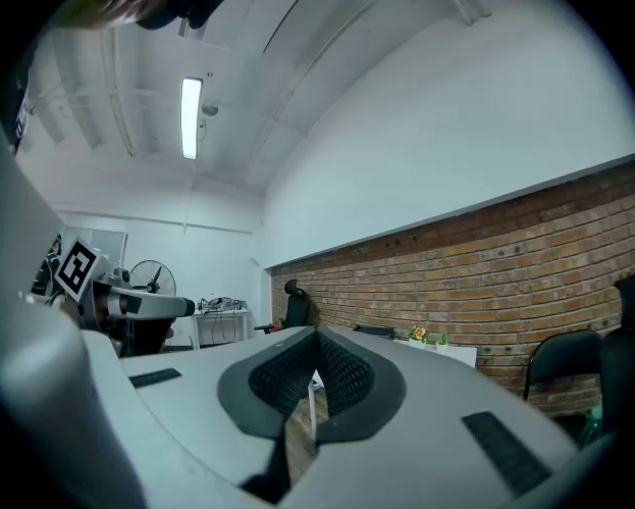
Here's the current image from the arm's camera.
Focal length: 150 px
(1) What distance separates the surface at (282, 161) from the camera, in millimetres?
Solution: 2598 millimetres.
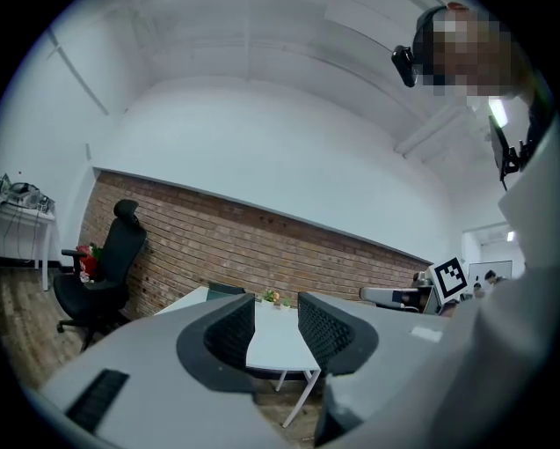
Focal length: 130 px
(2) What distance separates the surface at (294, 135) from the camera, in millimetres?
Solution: 1097 millimetres.
